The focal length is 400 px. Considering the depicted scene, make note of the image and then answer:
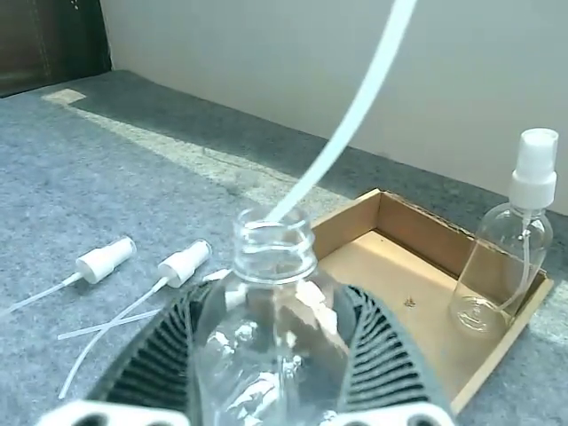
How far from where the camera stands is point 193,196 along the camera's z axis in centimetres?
40.7

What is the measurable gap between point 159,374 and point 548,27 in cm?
42.4

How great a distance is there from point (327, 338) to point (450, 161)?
407mm

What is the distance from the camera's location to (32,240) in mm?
342

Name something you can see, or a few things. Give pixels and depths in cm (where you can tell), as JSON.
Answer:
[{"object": "upright clear bottle", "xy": [271, 341]}, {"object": "cardboard box", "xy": [417, 297], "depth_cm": 30.9}]

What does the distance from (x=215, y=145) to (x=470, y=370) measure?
373 millimetres

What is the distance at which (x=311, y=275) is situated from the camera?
0.10m

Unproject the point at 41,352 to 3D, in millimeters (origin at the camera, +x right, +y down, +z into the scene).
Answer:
(-161, 89, 255)

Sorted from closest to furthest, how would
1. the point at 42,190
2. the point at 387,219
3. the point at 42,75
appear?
the point at 387,219, the point at 42,190, the point at 42,75

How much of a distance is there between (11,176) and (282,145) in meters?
0.30

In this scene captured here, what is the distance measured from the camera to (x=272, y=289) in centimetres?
10.2

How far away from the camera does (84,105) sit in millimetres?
581

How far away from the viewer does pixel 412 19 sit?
1.368 ft

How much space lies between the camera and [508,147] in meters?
0.42

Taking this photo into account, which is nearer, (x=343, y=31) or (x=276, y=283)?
(x=276, y=283)

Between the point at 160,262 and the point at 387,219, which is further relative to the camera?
the point at 387,219

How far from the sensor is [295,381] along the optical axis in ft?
0.32

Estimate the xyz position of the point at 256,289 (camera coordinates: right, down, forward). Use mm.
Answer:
(-10, 20, 103)
